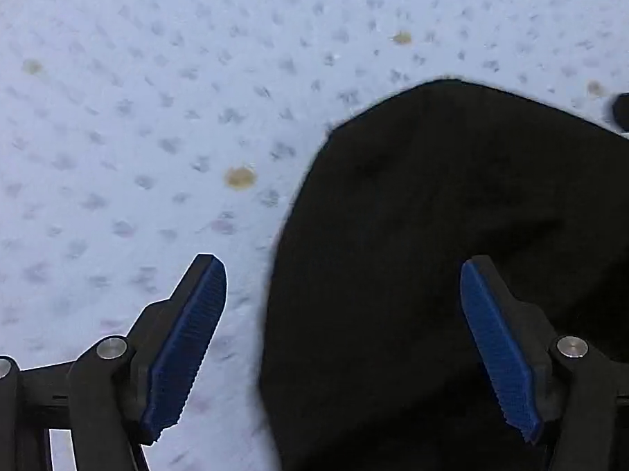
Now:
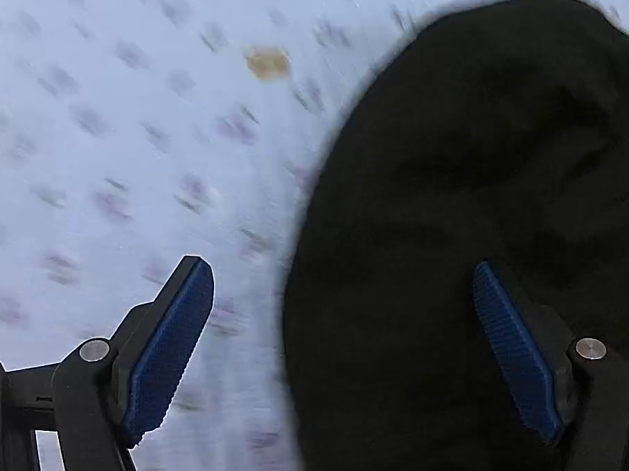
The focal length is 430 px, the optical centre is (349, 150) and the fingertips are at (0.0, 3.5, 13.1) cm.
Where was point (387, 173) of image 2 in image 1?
[336, 229]
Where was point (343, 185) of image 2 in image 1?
[300, 244]
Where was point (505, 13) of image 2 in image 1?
[409, 98]
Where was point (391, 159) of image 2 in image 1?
[337, 219]
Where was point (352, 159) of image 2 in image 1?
[304, 224]
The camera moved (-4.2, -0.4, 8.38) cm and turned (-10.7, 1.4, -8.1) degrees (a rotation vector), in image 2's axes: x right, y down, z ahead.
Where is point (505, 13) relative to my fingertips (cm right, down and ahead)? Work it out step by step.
Match in image 1: (409, 98)
Lens distortion: too large to triangulate
Depth by eye ≈ 17.1 cm
Right of the camera ≈ 6.8 cm
Down from the camera ≈ -5.9 cm
Offset = (right, down, depth) − fingertips = (6.8, -5.9, 17.1) − (0.0, 3.5, 13.1) = (6.8, -9.4, 4.0) cm
Is that point where the fingertips would close? no
